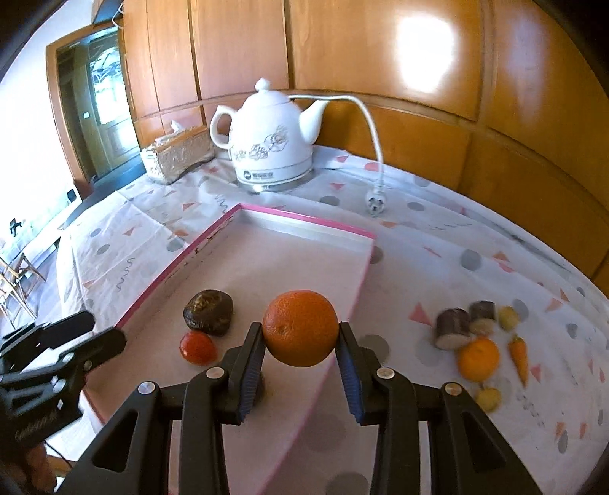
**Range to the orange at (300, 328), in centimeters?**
9.9 cm

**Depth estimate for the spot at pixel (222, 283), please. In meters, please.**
0.241 m

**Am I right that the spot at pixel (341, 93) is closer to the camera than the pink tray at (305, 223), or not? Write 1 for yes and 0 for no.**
0

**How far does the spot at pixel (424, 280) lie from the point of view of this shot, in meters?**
0.234 m

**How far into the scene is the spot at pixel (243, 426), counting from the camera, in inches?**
5.5 in

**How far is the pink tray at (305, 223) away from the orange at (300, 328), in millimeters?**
194 mm

